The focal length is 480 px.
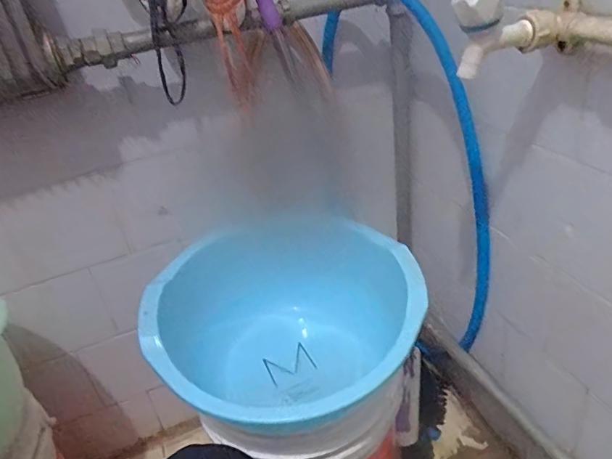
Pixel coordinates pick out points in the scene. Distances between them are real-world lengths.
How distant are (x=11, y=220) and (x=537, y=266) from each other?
0.74 meters

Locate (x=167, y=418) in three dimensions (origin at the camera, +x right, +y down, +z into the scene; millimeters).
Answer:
(-276, 376, 948)

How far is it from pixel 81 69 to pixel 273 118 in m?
0.28

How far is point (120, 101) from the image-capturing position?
672mm

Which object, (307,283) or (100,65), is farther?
(307,283)

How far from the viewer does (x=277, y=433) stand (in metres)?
0.57

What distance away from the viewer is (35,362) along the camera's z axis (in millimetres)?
810

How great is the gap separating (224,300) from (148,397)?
0.34 metres

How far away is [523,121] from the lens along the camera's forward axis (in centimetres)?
57.7

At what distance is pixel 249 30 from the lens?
2.056 feet

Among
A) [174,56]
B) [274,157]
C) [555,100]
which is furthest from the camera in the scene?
[274,157]

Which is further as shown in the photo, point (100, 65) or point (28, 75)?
point (100, 65)

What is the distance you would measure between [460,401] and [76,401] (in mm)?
754

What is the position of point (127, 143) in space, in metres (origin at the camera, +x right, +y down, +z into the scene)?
(-0.264, -0.127, 0.704)

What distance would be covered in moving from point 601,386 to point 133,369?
2.474 ft

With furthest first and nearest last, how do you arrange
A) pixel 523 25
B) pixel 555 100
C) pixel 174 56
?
1. pixel 174 56
2. pixel 555 100
3. pixel 523 25

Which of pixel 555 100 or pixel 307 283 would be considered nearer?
pixel 555 100

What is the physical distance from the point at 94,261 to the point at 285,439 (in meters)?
0.42

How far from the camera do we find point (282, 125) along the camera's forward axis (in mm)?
765

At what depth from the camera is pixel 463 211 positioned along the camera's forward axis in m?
0.85

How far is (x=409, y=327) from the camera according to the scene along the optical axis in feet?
1.86

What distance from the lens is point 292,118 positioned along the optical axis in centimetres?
75.9

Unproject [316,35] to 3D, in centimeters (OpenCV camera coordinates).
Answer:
(1.5, -28.3, 69.8)
